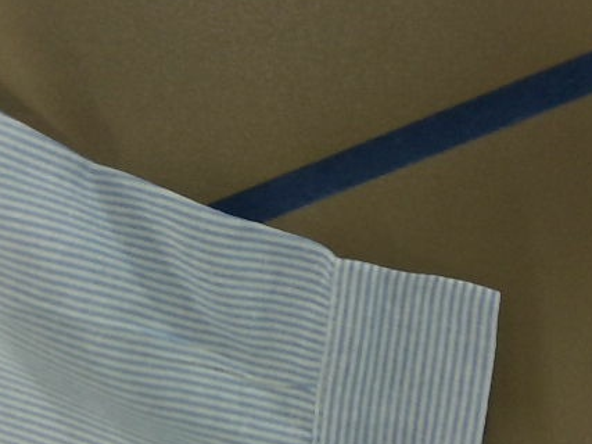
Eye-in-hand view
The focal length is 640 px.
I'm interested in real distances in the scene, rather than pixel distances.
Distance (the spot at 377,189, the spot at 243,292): 45 millimeters
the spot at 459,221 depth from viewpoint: 168 millimeters
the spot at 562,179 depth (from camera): 165 millimeters
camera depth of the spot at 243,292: 170 millimeters
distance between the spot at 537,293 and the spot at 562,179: 30 millimeters
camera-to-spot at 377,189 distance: 170 millimeters
